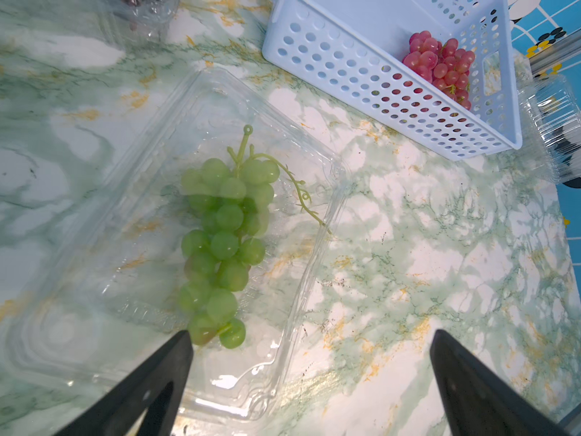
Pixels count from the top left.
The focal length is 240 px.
Q: The basket seen at (342,49): nearer than 0.15 m to the end effector's fingertips? Format: JSON
A: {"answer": false}
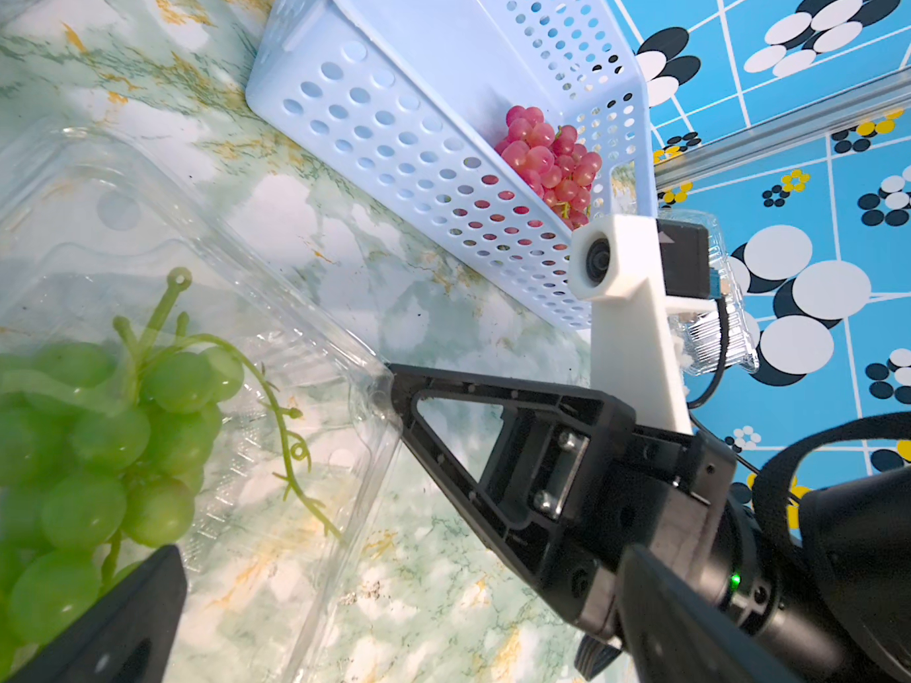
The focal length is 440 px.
Q: The basket seen at (398,59): nearer than 0.073 m to the end effector's fingertips? Format: JSON
A: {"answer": false}
